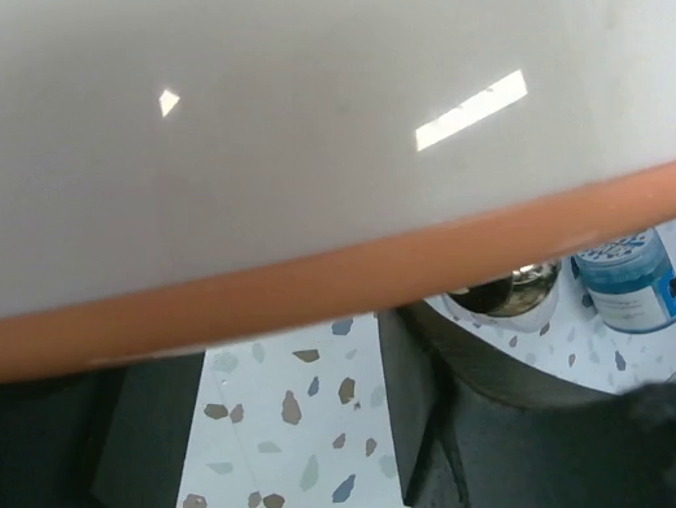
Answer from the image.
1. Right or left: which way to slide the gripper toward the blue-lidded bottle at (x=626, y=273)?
right
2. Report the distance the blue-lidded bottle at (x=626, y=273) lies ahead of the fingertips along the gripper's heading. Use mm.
131
